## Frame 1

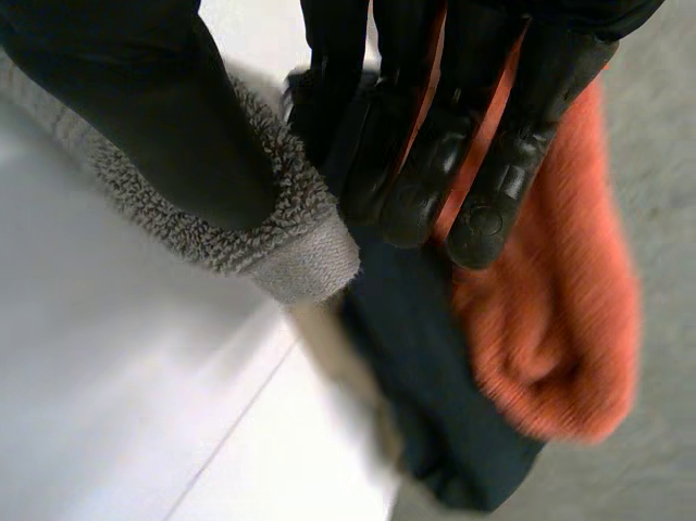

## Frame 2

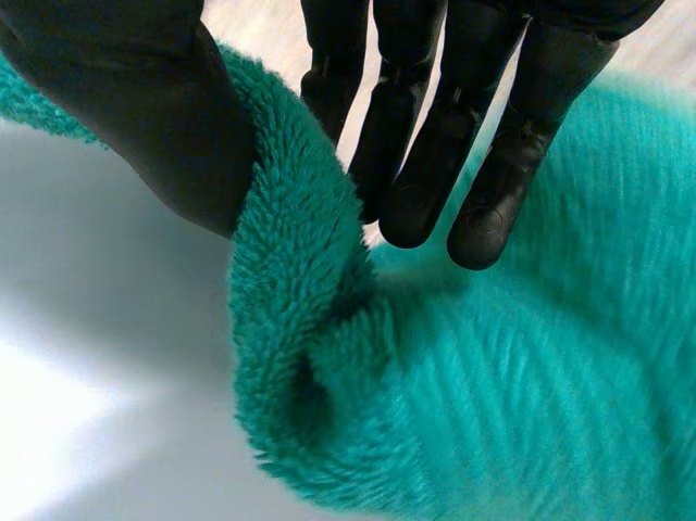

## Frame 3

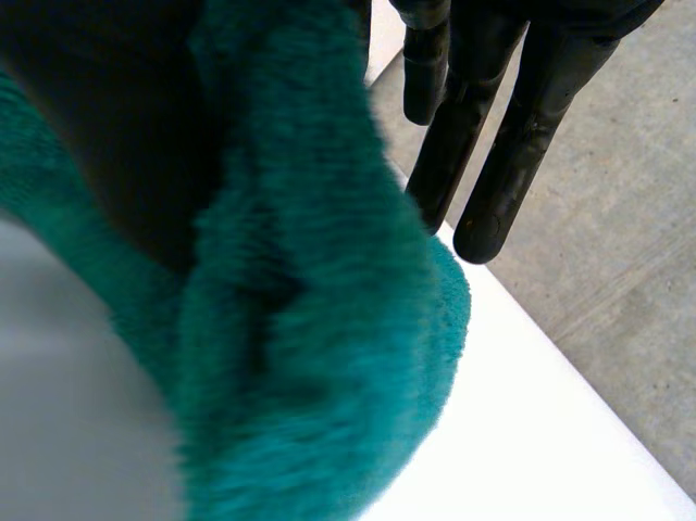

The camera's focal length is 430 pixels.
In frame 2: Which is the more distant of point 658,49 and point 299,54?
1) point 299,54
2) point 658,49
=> 1
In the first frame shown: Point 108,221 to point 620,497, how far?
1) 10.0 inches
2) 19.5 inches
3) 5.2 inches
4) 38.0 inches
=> 4
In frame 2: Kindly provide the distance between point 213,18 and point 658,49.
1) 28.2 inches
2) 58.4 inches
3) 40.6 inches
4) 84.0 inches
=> 1
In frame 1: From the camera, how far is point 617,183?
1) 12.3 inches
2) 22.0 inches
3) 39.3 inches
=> 2
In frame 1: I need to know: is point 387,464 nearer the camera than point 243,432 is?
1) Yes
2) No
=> 2
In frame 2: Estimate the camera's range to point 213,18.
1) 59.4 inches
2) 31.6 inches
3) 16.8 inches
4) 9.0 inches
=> 2
